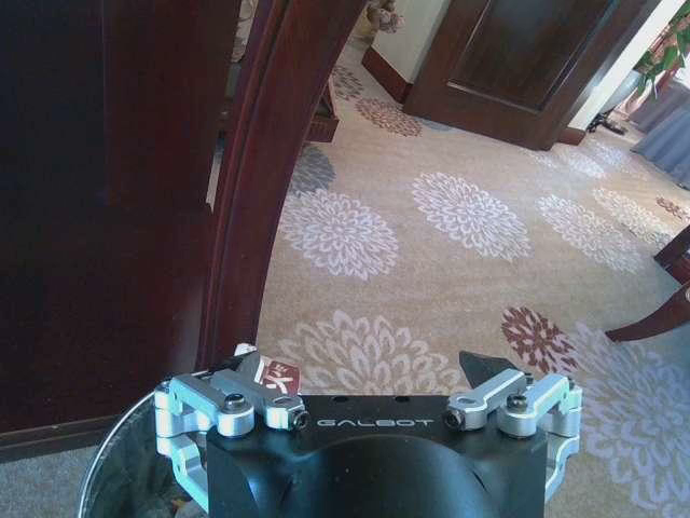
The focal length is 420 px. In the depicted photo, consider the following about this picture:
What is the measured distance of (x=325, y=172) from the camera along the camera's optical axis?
128.6 centimetres

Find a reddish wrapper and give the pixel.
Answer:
(277, 377)

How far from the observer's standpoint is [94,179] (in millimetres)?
750

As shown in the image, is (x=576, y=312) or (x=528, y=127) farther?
(x=528, y=127)

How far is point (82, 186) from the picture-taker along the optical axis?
75.2 cm

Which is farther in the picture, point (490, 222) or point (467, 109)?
point (467, 109)

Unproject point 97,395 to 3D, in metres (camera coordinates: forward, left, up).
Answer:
(0.563, 0.326, -0.181)

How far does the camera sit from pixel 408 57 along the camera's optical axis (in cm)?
186.6

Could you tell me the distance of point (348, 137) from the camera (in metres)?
1.504

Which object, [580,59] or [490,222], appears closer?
[490,222]

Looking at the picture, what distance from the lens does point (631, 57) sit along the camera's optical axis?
80.62 inches

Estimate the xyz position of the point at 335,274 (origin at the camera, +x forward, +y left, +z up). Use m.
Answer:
(0.976, 0.010, -0.031)

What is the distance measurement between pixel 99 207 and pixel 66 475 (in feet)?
1.465

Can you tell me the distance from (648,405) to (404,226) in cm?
75.1

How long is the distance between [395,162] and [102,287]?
1.071 m

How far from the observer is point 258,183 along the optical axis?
1.383 feet

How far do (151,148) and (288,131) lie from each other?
1.488 feet

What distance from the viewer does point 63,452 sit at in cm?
56.0
